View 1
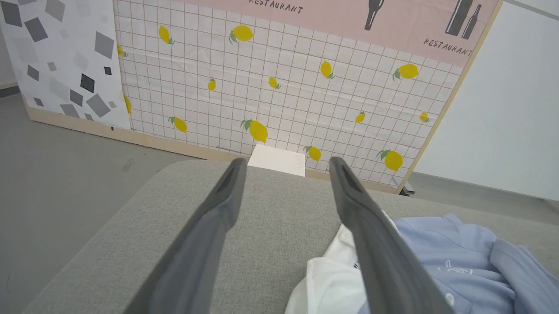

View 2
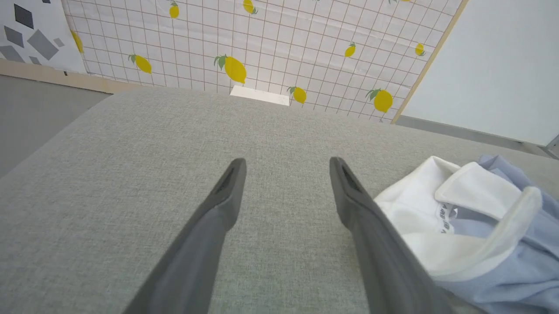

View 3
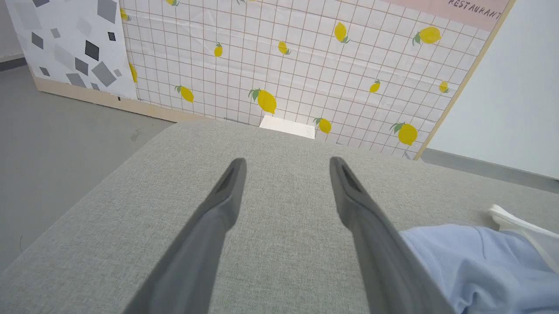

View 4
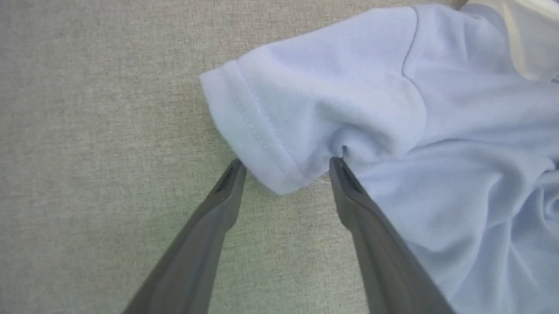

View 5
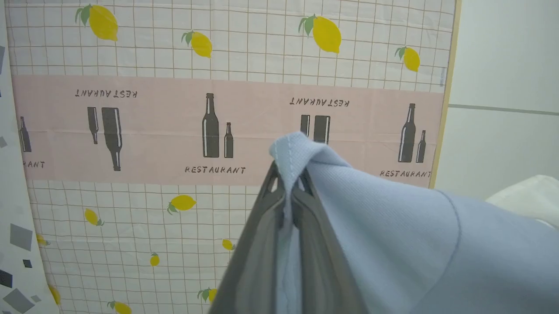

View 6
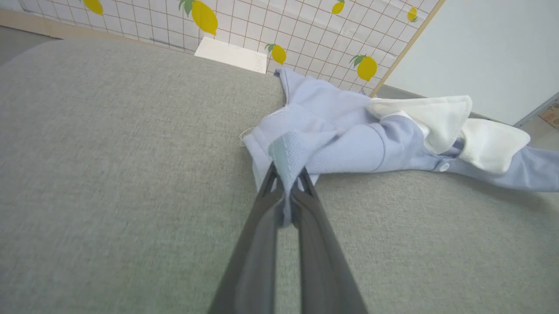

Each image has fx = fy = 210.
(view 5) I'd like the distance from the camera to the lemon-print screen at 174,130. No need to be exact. 56cm
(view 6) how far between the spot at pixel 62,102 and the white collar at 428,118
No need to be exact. 32cm
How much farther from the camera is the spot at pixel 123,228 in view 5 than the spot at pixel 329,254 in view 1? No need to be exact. 35cm
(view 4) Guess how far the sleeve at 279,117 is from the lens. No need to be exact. 10cm
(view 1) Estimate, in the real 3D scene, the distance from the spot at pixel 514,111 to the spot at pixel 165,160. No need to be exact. 150cm
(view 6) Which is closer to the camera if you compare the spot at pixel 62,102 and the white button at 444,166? The spot at pixel 62,102
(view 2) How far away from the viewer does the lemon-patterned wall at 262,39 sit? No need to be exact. 68cm
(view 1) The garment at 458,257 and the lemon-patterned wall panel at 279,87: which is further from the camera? The lemon-patterned wall panel
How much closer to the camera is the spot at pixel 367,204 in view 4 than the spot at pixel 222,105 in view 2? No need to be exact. 21cm
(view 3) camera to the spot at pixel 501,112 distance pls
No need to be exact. 88cm
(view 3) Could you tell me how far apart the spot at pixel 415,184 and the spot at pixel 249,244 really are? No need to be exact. 26cm
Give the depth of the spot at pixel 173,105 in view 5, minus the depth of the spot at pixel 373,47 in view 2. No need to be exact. -13cm
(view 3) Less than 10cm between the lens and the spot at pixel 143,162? No
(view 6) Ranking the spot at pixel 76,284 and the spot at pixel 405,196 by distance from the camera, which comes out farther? The spot at pixel 405,196
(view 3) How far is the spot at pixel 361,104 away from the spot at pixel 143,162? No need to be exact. 71cm
